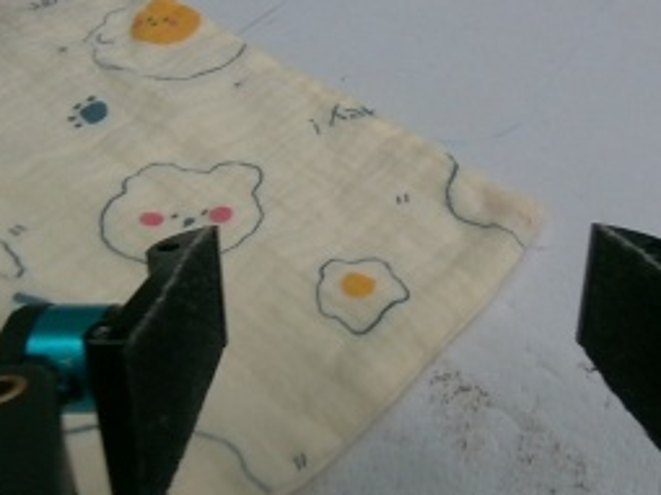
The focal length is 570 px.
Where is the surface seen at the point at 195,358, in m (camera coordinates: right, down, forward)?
(-0.021, 0.018, 0.089)

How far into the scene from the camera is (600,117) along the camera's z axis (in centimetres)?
22.8

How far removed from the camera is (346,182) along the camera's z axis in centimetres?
20.5

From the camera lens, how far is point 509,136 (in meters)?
0.221

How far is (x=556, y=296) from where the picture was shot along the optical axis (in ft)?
0.578

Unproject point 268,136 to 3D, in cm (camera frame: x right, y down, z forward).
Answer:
(-2.4, -4.4, 22.1)

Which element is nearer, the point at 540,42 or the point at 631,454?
the point at 631,454

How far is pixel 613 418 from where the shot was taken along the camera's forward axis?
152 mm

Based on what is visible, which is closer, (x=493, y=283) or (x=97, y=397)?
(x=97, y=397)

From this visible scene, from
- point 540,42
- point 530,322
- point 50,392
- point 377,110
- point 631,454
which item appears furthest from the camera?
point 540,42

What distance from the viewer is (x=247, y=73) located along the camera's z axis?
0.801 feet

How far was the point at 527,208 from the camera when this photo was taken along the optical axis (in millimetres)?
198

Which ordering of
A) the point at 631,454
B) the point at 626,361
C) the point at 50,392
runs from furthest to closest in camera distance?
the point at 631,454 → the point at 626,361 → the point at 50,392

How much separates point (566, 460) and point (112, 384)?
0.405 ft

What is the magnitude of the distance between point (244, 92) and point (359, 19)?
0.247 feet

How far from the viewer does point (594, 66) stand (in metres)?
0.250

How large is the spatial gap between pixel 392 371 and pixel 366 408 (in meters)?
0.013

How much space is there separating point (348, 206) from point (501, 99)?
8.9 centimetres

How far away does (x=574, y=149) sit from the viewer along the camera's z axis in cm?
21.7

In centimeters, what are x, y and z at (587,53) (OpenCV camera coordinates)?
(11.9, -9.0, 25.5)

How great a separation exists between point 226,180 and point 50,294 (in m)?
0.069

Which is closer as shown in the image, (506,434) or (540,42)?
(506,434)
